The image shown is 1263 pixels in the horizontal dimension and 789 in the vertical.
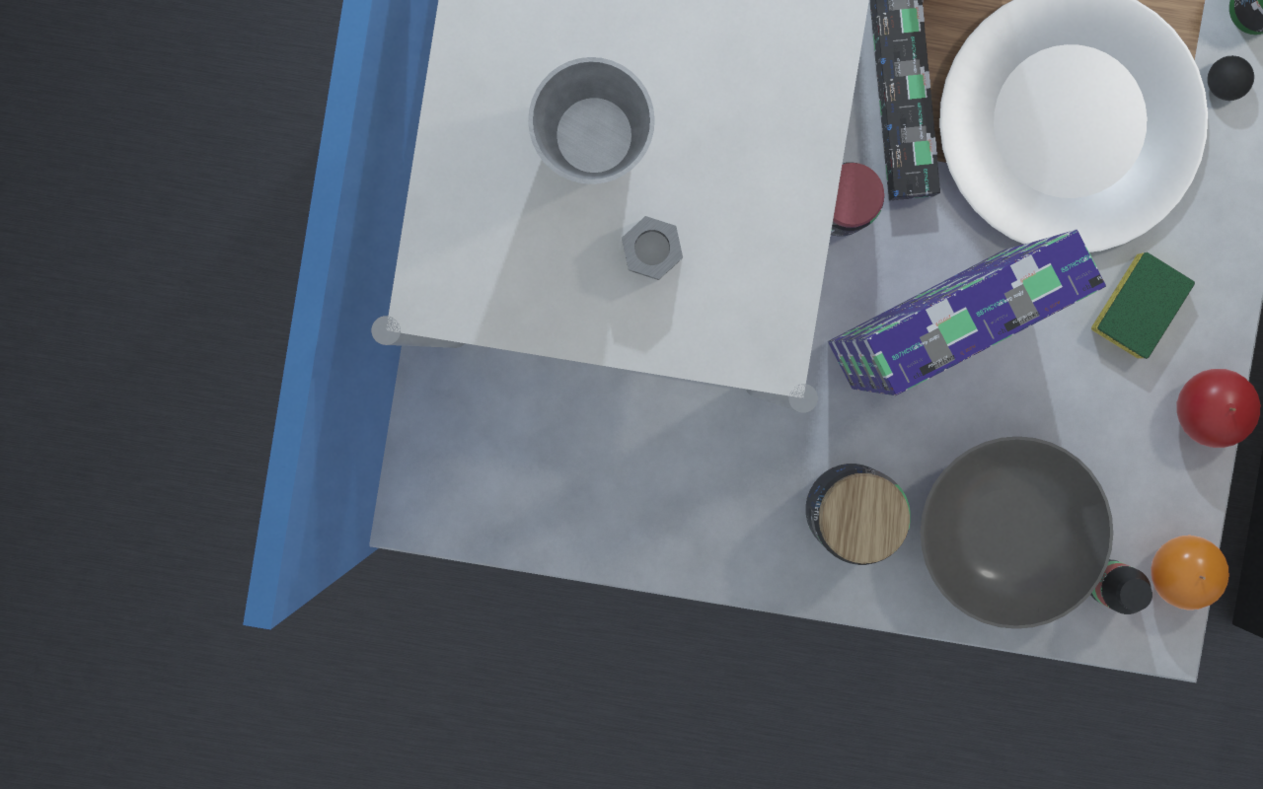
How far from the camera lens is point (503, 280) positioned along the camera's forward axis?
1.22m

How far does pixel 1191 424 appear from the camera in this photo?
164.6 centimetres

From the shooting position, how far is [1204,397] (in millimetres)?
1633

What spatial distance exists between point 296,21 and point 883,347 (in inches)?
51.89

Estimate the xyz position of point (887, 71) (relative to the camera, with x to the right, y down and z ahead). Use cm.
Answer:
(24.3, -30.6, 165.3)

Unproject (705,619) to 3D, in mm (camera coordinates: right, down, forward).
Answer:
(105, 317, 2453)

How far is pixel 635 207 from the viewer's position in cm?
121.6

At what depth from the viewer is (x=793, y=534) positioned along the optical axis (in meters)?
1.70

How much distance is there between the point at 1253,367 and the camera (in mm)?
2444

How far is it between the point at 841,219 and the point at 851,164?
0.168 ft

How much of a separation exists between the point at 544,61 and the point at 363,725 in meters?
1.46

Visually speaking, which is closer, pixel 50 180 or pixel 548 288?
pixel 548 288

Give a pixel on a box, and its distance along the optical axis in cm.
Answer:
(967, 314), 140.9 cm

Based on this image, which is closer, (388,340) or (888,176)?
(388,340)

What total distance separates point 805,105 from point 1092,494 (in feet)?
2.03

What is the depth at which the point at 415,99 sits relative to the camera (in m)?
1.52

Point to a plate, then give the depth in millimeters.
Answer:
(1074, 119), 1686 millimeters

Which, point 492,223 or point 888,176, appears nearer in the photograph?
point 492,223

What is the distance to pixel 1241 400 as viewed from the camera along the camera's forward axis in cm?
162.8
